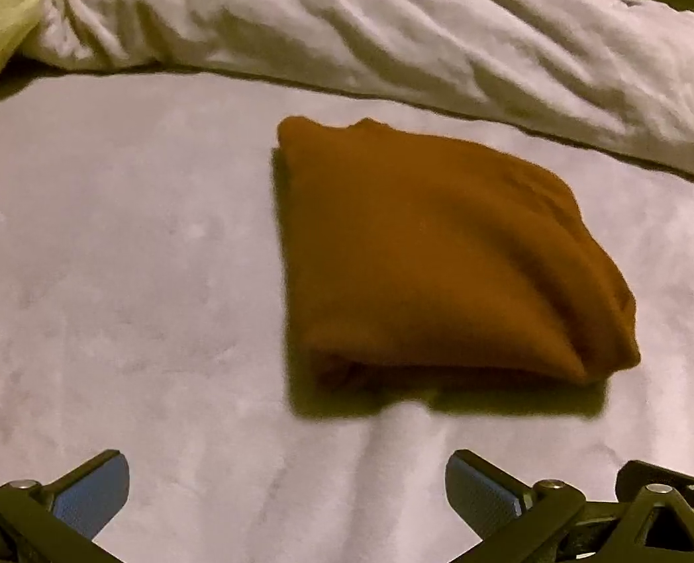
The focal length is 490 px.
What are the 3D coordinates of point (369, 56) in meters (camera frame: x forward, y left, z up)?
(0.493, -0.030, 0.242)

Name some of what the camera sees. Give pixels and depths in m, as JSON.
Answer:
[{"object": "mauve bed sheet", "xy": [19, 295], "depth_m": 0.288}, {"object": "rust-brown garment", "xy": [443, 255], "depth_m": 0.290}]

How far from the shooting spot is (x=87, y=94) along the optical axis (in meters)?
0.466

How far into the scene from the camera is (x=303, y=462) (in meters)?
0.252

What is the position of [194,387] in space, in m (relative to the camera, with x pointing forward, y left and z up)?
(0.271, 0.088, -0.061)

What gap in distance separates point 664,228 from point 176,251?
490mm

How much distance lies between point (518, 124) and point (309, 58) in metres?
0.242

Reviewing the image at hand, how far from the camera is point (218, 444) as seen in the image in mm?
251

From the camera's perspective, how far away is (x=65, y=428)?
0.775 feet

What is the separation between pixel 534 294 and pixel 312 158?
191 mm

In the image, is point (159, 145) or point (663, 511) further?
point (159, 145)

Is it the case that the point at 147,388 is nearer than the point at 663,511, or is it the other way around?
the point at 663,511

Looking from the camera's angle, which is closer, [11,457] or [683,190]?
[11,457]

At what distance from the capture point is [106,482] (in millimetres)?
106

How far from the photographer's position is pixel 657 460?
275 mm

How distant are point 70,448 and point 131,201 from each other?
20.9cm

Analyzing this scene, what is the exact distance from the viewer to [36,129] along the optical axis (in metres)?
0.415

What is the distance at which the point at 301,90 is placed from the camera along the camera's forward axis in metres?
0.515
